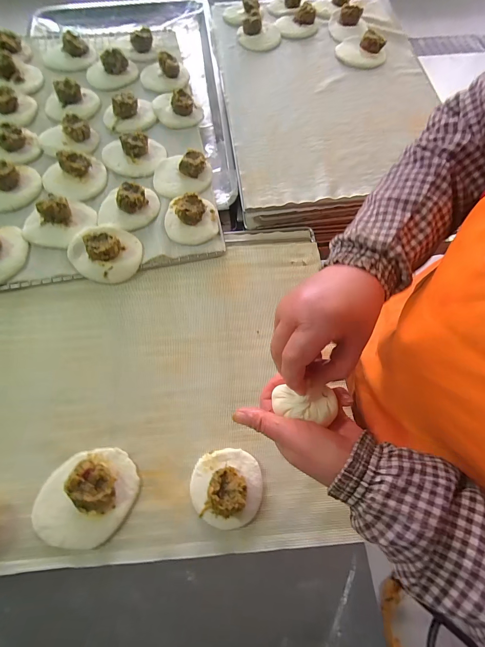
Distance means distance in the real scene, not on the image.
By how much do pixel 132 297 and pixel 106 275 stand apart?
4.8cm

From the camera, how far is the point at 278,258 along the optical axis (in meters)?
0.448

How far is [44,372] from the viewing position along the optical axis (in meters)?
0.377

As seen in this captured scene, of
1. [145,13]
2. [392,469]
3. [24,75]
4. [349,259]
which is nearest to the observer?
[392,469]

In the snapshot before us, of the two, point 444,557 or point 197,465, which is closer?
point 444,557

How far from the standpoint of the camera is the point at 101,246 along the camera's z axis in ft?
1.339

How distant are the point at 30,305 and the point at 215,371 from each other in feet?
0.913

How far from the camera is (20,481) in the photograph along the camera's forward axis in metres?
0.336

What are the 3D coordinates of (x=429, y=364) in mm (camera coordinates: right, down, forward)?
(130, 29, 202)

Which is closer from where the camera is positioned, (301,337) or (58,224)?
(301,337)

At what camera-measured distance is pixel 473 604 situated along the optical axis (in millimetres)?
178

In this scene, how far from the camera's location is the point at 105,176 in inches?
19.17

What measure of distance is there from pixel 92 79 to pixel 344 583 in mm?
933

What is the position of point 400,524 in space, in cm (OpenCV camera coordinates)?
(10.5, 13.4, 19.5)

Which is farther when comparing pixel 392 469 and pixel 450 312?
pixel 392 469

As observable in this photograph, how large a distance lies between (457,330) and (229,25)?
80.9 cm

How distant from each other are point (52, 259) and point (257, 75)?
1.705ft

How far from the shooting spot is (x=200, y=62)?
1.989 ft

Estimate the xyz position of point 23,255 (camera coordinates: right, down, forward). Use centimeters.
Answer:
(-31.4, -9.8, 42.0)

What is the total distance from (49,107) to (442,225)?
0.662 meters

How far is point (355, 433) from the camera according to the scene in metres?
0.250

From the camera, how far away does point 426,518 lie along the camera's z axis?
0.192 m

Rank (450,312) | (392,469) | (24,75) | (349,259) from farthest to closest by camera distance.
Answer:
(24,75), (349,259), (392,469), (450,312)
